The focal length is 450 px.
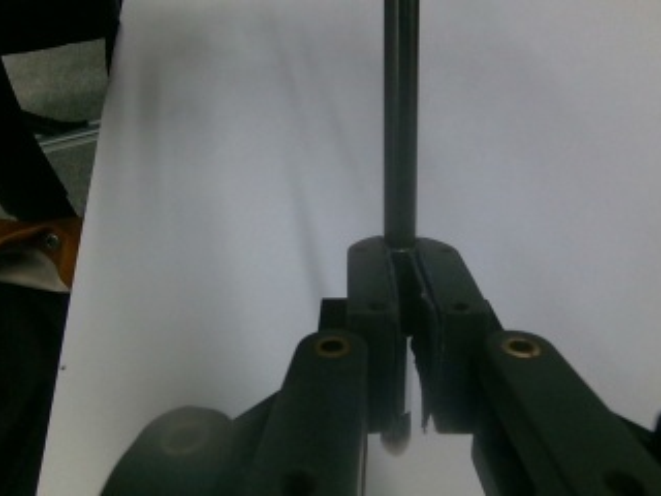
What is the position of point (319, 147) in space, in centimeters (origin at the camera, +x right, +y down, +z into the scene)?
(-0.6, -5.8, 26.2)

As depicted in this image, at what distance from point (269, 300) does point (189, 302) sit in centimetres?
3.9

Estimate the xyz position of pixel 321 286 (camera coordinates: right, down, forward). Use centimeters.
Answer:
(-0.4, 1.8, 21.2)

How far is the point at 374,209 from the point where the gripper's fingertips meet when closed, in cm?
12.3

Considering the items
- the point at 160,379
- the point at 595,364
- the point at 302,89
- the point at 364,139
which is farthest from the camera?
the point at 302,89

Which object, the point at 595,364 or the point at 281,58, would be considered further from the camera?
the point at 281,58

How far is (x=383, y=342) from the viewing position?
0.071m

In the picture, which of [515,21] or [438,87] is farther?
[515,21]

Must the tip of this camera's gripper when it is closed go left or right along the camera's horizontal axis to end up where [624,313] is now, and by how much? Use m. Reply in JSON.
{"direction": "right", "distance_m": 0.111}

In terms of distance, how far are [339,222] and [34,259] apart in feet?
0.802

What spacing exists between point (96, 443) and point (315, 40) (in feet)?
0.908

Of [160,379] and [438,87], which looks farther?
[438,87]

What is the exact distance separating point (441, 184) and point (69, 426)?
203 mm

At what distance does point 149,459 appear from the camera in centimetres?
5.2

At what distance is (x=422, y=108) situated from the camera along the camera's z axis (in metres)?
0.269

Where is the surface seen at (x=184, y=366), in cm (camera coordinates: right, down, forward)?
(-6.3, 5.2, 19.9)

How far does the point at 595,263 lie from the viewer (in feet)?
0.652

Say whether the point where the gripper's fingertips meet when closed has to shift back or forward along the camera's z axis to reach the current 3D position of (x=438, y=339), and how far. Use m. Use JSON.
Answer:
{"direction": "back", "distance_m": 0.042}

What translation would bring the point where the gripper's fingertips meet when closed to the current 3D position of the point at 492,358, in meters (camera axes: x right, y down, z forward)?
(0.007, 0.010, -0.048)

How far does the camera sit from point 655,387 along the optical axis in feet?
0.547

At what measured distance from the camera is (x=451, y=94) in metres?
0.272

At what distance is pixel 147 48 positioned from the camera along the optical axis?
341 mm

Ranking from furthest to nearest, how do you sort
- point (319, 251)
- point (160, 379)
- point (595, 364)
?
point (319, 251) → point (160, 379) → point (595, 364)

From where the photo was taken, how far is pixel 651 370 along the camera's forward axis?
170mm

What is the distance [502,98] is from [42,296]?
0.334 metres

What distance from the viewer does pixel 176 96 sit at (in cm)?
30.4

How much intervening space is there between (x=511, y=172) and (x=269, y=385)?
162 millimetres
